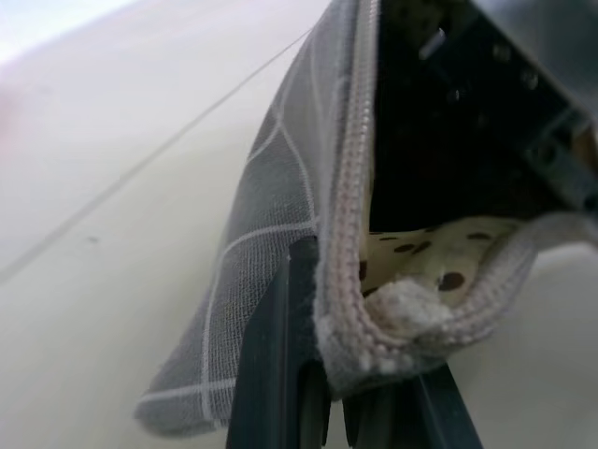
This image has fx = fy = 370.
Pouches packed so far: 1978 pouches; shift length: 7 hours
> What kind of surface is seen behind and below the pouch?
A plain, pale, whitish surface
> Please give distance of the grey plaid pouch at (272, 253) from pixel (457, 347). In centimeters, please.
Approximately 5.3 cm
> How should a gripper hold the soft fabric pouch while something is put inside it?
Gently by the rim, keeping it open
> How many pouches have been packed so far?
1978 pouches
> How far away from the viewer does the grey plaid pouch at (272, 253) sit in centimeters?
Approximately 10.0 cm
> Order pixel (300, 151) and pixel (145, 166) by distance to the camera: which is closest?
Pixel (300, 151)
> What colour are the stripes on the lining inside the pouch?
The lining has dark spots, not stripes
